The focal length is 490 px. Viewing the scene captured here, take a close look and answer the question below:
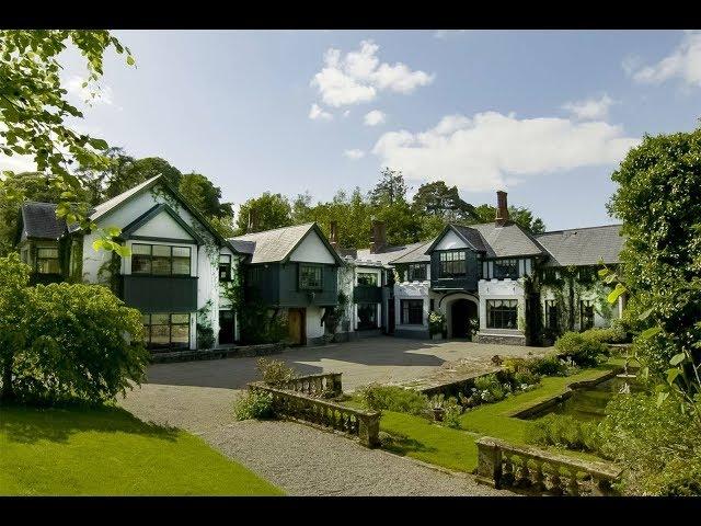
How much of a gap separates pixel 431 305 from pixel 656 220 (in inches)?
1086

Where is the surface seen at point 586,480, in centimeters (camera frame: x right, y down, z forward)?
(424, 390, 888)

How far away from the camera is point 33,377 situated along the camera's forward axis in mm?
11516

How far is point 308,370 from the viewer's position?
71.1 feet

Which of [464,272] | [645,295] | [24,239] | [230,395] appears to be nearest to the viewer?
[645,295]

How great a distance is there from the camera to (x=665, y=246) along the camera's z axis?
386 inches

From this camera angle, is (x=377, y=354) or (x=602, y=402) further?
(x=377, y=354)

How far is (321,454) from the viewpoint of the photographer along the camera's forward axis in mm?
10461

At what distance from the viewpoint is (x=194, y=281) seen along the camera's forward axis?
25609 mm

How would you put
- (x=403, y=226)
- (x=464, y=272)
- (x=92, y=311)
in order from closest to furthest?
(x=92, y=311) → (x=464, y=272) → (x=403, y=226)

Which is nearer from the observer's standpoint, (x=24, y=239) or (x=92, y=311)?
(x=92, y=311)

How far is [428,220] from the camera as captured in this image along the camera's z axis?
63219mm

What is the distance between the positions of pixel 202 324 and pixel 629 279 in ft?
70.3

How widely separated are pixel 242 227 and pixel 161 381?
38.0 meters

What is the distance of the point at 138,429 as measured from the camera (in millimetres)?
10977

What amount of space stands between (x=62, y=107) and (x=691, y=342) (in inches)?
389

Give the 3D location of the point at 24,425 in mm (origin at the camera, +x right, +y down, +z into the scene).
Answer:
(-6359, 3174, 9656)

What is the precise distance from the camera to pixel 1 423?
9.57 metres

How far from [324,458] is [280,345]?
18472 mm

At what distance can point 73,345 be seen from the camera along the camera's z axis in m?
11.5

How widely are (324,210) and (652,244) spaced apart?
186ft

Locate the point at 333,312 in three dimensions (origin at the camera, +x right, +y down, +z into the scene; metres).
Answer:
(-1.18, 3.47, 34.50)

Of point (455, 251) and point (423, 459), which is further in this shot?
point (455, 251)
